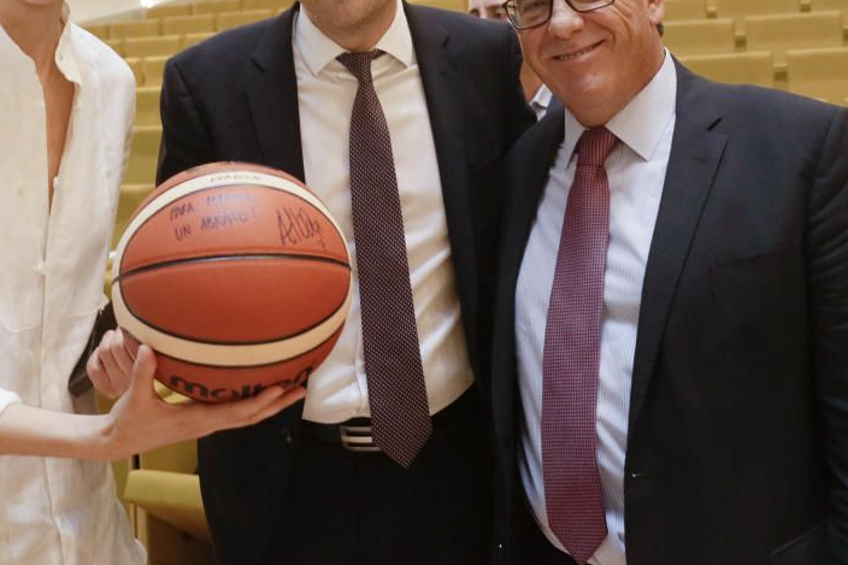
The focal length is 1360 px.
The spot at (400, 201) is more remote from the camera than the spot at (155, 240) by one foot.
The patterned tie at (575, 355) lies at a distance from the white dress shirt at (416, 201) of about one foot.
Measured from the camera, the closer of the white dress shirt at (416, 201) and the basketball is the basketball.
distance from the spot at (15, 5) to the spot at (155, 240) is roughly one foot
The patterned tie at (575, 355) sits five feet from the camera.
